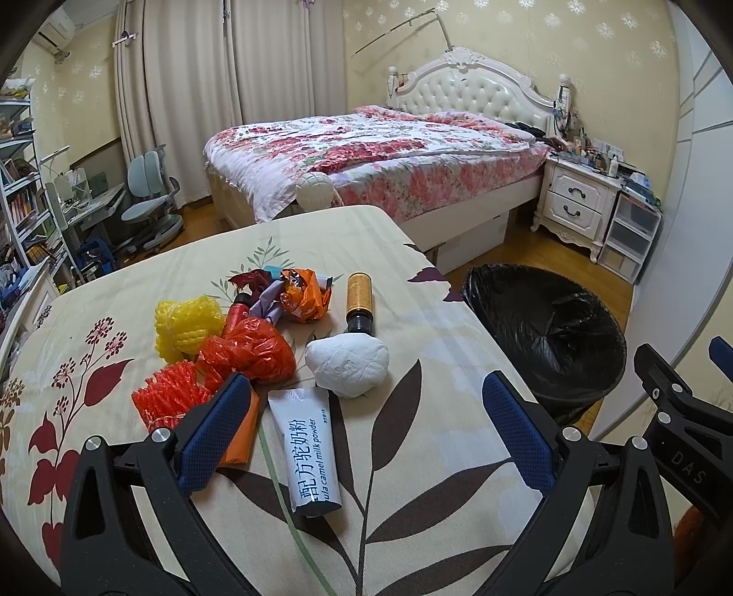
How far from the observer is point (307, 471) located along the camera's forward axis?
126 millimetres

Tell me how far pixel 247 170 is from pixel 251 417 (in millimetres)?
934

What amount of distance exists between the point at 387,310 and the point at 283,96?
3.072m

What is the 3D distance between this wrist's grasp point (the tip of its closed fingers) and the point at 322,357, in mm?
53

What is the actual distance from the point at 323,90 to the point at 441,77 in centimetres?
135.1

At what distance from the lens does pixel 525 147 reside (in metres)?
1.225

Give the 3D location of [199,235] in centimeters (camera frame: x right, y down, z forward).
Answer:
(-131.7, -47.8, 190.3)

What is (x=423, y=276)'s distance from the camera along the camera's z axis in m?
0.305

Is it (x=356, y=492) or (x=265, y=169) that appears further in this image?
(x=265, y=169)

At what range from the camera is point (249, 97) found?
2112 millimetres

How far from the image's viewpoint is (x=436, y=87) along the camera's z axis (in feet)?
6.678

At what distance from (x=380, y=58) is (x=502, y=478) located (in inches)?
140.07

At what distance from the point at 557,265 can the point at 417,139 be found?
1110 mm

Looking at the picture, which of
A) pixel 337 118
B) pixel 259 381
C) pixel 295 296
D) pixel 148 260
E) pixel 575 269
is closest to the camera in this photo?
pixel 259 381

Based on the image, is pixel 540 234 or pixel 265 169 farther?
pixel 540 234

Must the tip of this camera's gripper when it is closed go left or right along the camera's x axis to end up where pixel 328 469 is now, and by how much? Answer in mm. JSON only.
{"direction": "left", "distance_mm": 21}

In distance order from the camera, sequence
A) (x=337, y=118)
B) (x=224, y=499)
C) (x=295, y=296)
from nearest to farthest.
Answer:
(x=224, y=499)
(x=295, y=296)
(x=337, y=118)

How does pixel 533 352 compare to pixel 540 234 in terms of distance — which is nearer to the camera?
pixel 533 352

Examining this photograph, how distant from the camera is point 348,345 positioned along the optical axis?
0.610 ft

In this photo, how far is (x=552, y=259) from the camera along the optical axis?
144.6 cm

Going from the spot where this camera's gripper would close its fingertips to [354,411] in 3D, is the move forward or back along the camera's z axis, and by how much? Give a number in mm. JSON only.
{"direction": "forward", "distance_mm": 55}

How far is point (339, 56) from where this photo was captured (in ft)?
7.775

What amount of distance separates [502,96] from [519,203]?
105.0cm

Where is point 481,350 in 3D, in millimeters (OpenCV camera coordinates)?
(98, 47, 226)

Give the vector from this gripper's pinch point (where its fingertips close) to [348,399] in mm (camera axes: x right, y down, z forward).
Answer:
(-13, 39, 62)

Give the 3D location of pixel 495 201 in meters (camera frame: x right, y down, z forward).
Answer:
(0.629, -0.469, 1.239)

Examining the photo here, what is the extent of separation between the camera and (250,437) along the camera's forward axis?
160mm
